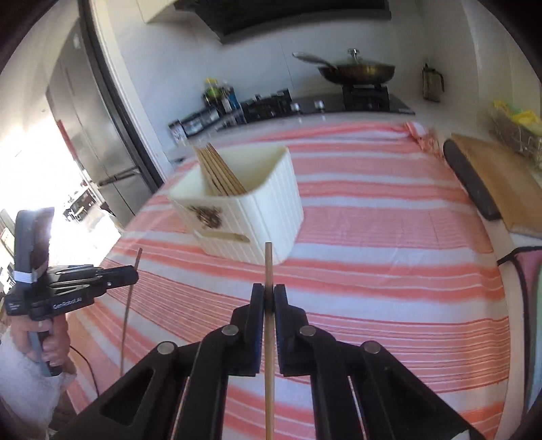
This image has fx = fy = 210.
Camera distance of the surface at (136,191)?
Around 1.031 m.
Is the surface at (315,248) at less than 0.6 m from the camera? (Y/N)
Y
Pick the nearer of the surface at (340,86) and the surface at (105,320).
It looks like the surface at (105,320) is nearer.
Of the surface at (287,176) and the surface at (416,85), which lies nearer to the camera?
That's the surface at (287,176).
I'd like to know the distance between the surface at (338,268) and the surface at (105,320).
Somewhere around 0.440 m.
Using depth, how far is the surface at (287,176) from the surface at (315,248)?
Straight line: 0.110 m.
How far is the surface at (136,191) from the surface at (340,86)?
It's about 1.288 m.
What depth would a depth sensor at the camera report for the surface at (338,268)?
0.260 m, roughly.
